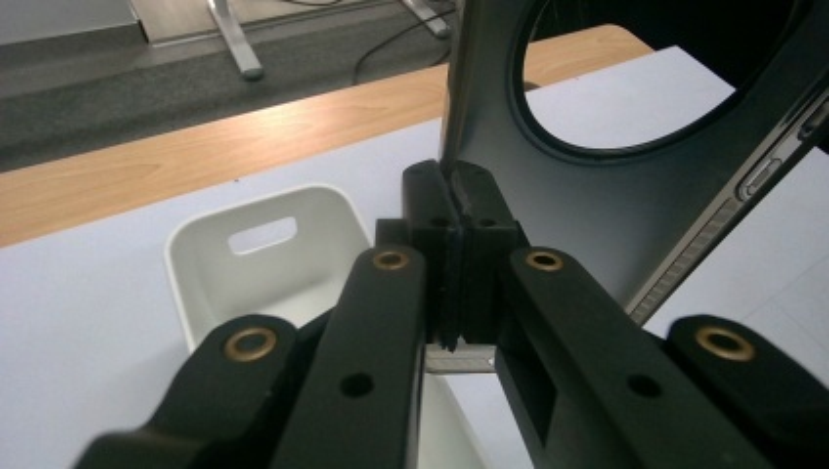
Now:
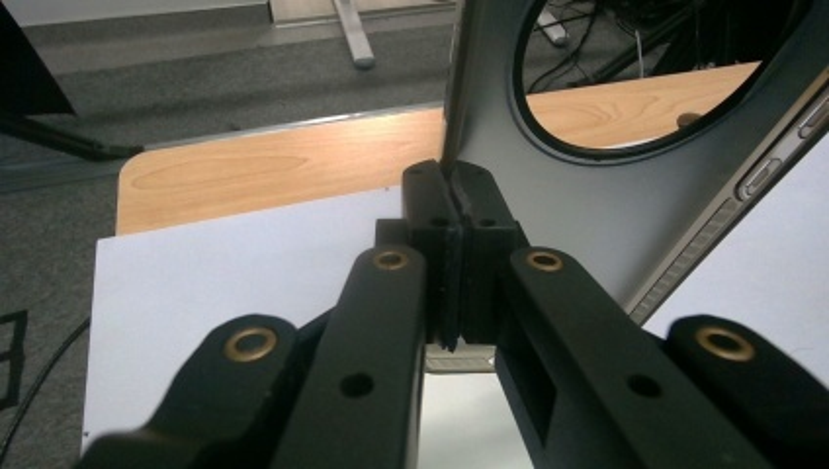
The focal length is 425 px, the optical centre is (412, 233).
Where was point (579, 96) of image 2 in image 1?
[422, 77]
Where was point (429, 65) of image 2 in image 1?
[319, 69]
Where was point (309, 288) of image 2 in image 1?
[163, 279]
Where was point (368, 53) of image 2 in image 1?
[255, 64]
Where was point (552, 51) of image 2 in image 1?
[436, 43]
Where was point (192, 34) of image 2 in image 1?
[57, 62]
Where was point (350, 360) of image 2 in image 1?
on the gripper
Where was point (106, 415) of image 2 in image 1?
out of view
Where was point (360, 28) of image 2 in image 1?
[244, 39]
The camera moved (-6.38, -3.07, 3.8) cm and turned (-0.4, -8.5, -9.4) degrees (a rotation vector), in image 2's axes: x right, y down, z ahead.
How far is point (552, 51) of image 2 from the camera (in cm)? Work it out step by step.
In image 1: (436, 43)
Lens distortion: small
With the camera's turn undone = (436, 43) rotated by (0.4, 8.5, 9.4) degrees = (532, 46)
Disparity in x = 532 − 552 = -20 px
Pixels from centre = 532 − 412 = 120 px
Depth = (focal length × move right − pixels from centre × move ahead) ÷ disparity = (425 × (-6.38) − 120 × 3.8) ÷ (-20) = (-2711.5 − 456) ÷ (-20) = -3167.5 ÷ (-20) = 158.4 cm
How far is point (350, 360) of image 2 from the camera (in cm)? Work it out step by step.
In image 1: it moves with the camera, so can't triangulate
Estimated depth ≈ 5.8 cm
